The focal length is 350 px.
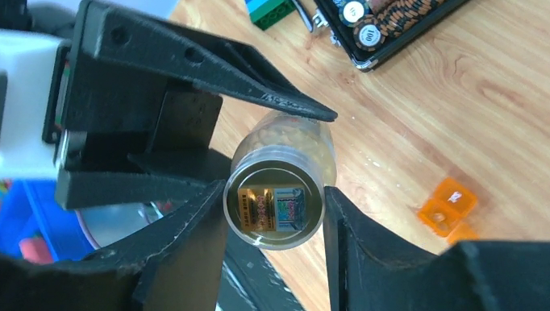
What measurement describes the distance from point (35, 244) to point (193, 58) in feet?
2.269

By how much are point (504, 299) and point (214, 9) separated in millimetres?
675

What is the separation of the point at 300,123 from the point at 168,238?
0.103m

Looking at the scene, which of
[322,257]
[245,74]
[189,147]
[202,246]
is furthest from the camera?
[322,257]

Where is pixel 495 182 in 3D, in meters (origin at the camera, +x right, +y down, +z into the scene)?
(0.240, 0.029, 0.364)

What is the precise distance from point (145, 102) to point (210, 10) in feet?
1.683

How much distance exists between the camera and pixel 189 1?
2.205ft

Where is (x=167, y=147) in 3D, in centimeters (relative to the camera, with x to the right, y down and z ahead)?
(-6.5, -0.5, 21.1)

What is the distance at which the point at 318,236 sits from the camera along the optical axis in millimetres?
474

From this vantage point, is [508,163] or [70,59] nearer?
[70,59]

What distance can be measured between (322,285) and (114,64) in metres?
0.395

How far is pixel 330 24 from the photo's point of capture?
45.3 centimetres

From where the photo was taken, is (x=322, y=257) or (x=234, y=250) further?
(x=234, y=250)

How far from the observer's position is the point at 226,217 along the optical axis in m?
0.139

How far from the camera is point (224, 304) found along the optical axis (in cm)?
54.5

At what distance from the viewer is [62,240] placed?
69.9 centimetres

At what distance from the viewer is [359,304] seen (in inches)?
2.68

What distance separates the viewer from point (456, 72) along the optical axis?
396mm

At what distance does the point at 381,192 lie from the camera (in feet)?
1.419

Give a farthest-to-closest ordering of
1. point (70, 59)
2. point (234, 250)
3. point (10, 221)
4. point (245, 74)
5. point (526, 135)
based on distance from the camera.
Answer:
point (10, 221), point (234, 250), point (526, 135), point (245, 74), point (70, 59)

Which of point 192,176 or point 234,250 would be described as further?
point 234,250

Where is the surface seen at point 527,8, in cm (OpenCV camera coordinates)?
(27.7, -16.2, 36.2)

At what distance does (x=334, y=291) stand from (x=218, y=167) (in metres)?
0.127
